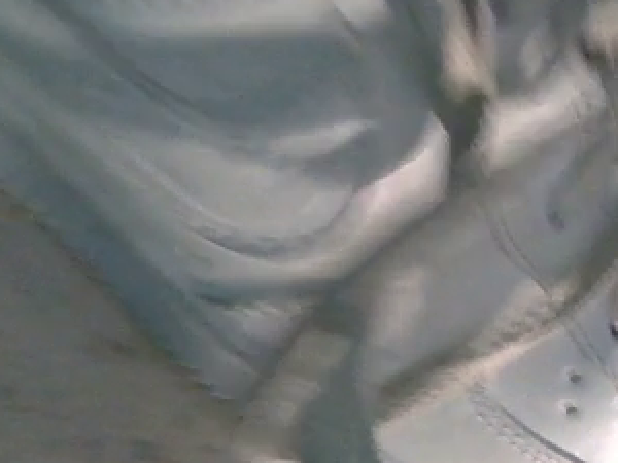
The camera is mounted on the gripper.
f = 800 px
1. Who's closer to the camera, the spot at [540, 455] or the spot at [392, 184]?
spot at [392, 184]
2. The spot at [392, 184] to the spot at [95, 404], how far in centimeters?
8.0
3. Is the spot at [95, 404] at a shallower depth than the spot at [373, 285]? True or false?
False.
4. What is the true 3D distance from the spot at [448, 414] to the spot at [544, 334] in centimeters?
2.2
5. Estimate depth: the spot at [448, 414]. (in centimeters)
13.6
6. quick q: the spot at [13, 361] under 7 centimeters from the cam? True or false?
False.
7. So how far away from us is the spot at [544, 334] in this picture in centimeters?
13.1
